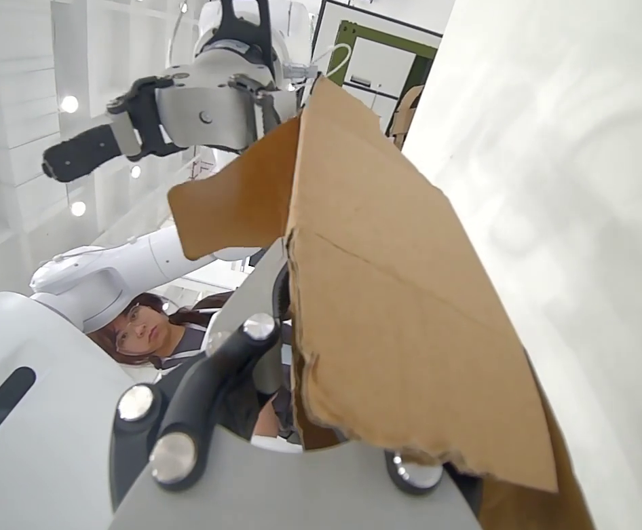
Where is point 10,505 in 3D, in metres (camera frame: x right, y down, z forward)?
(-0.282, 0.222, 0.272)

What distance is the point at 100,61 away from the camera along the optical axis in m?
4.26

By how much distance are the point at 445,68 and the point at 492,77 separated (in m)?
0.16

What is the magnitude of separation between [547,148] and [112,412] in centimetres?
52.3

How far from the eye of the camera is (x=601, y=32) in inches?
8.64

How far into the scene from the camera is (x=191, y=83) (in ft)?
0.59

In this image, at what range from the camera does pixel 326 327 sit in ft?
0.23

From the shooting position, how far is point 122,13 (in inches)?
169.20

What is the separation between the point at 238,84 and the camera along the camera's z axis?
173 mm

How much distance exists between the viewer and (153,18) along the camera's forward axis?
491.7 cm

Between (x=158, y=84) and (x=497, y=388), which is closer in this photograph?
(x=497, y=388)

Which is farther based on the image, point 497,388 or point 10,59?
point 10,59

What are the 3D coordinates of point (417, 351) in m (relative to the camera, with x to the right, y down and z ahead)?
(0.022, 0.020, 0.078)

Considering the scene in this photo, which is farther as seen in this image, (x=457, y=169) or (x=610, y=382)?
(x=457, y=169)

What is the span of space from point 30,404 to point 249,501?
39.8 centimetres

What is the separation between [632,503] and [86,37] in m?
5.95

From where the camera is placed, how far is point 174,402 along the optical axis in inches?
2.66

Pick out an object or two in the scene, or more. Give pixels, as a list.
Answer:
- carton [374,271]
